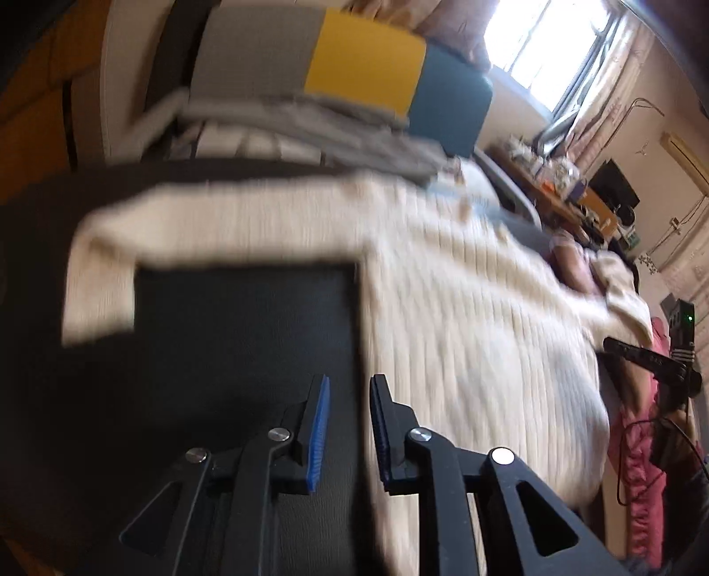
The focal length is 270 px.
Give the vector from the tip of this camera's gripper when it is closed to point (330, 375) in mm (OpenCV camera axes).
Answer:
(-14, 16, 65)

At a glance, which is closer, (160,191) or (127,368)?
(127,368)

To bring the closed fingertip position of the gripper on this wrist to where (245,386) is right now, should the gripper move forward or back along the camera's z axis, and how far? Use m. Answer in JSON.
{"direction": "forward", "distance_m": 0.040}

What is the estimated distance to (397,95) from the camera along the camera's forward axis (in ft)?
2.37

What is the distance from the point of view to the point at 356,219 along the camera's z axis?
299 mm

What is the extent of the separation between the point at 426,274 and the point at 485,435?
0.567ft

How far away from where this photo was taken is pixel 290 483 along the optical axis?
6.4 cm

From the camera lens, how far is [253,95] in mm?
611

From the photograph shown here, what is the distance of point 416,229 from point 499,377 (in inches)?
7.95

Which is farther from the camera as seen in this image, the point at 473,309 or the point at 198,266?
the point at 473,309

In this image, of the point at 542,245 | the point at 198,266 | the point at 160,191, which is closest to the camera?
the point at 198,266

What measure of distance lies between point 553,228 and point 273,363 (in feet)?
5.47

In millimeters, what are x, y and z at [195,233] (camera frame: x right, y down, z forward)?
(-147, -69, 222)

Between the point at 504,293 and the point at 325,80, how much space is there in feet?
2.68

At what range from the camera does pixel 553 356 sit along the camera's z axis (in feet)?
0.93

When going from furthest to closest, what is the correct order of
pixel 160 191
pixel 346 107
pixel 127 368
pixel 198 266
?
pixel 346 107, pixel 160 191, pixel 198 266, pixel 127 368

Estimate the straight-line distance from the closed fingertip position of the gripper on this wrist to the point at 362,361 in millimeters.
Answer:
80

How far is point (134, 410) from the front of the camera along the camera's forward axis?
0.13m

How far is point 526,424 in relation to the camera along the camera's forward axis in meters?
0.21

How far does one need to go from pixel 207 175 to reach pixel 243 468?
13.73 inches

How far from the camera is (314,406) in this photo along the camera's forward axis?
0.10 metres

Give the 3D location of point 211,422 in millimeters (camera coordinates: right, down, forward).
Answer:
(-91, 76, 149)

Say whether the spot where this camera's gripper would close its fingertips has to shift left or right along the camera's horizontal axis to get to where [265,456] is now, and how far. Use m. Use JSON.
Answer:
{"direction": "left", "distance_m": 0.024}

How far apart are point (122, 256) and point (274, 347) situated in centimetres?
17.1

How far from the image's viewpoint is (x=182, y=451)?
131 mm

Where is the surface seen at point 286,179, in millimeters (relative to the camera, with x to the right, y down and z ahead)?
(-84, -169, 326)

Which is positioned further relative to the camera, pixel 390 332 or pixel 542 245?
pixel 542 245
